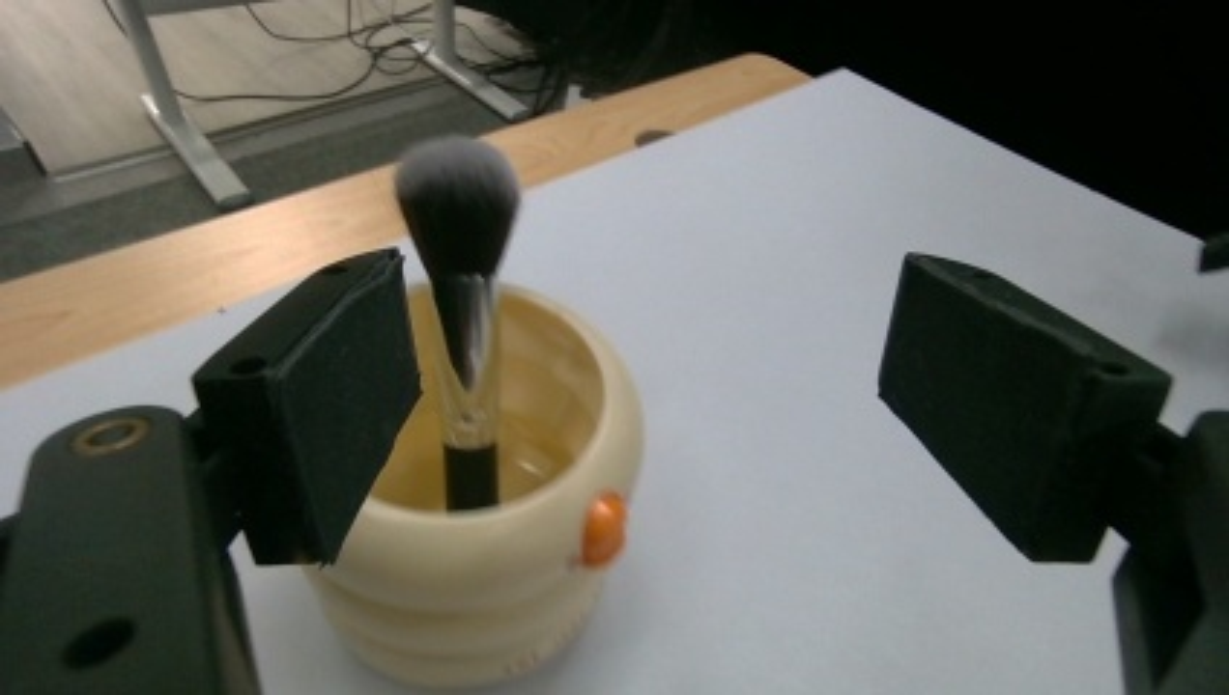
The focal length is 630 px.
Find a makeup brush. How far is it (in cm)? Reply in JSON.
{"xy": [459, 192], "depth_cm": 17.1}
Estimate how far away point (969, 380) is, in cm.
8.8
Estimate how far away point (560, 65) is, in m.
1.97
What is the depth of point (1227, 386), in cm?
37.6
